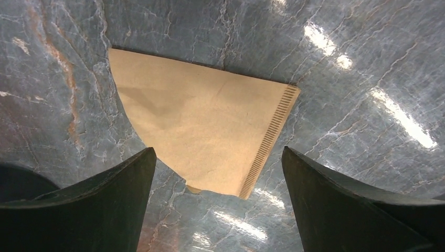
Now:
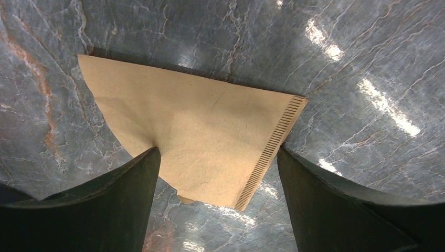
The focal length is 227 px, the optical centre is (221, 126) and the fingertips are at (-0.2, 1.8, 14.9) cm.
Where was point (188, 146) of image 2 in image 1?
[196, 133]
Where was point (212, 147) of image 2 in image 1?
[217, 133]
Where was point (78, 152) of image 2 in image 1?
[96, 140]
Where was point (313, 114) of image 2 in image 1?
[297, 103]
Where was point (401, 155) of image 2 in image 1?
[383, 143]
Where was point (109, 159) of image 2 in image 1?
[121, 147]
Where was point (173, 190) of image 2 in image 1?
[178, 179]
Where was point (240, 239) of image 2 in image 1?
[240, 231]
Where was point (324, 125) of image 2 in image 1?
[308, 114]
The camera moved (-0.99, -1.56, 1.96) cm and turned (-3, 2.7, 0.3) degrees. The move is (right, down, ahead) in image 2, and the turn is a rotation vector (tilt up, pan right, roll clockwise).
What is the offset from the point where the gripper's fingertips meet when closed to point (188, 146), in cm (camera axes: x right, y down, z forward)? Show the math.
Same point in image 1: (196, 133)
Lens distortion: small
Corrected for the turn = (196, 133) rotated by (3, -2.7, -0.3) degrees = (185, 121)
Parallax in y = 121 - 146 = -25 px
Pixels from centre = 121 - 126 = -5 px
Depth = (focal length * move down - pixels from centre * move ahead) / parallax = (227 * (-1.56) - (-5) * 1.96) / (-25) = (-354.12 - (-9.8)) / (-25) = -344.32 / (-25) = 13.8 cm
Right of the camera = (x - centre x) * depth / focal length = (188 - 221) * 13.8 / 227 = -2.0 cm
Down from the camera = (y - centre y) * depth / focal length = (146 - 126) * 13.8 / 227 = 1.2 cm
From the fingertips = (right, down, depth) - fingertips = (-2.0, 1.2, 13.8) - (-0.2, 1.8, 14.9) = (-1.8, -0.6, -1.1) cm
Would the fingertips close on that exact spot? maybe
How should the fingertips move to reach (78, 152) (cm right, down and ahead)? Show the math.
Same point in image 1: (96, 140)
Lens distortion: small
Corrected for the turn = (96, 140) rotated by (3, -2.7, -0.3) degrees = (82, 129)
Parallax in y = 129 - 152 = -23 px
Pixels from centre = 129 - 126 = 3 px
Depth = (focal length * move down - pixels from centre * move ahead) / parallax = (227 * (-1.56) - 3 * 1.96) / (-23) = (-354.12 - 5.88) / (-23) = -360 / (-23) = 15.7 cm
Right of the camera = (x - centre x) * depth / focal length = (78 - 221) * 15.7 / 227 = -9.9 cm
Down from the camera = (y - centre y) * depth / focal length = (152 - 126) * 15.7 / 227 = 1.8 cm
From the fingertips = (right, down, depth) - fingertips = (-9.9, 1.8, 15.7) - (-0.2, 1.8, 14.9) = (-9.7, 0.0, 0.8) cm
Would the fingertips close on that exact spot? no
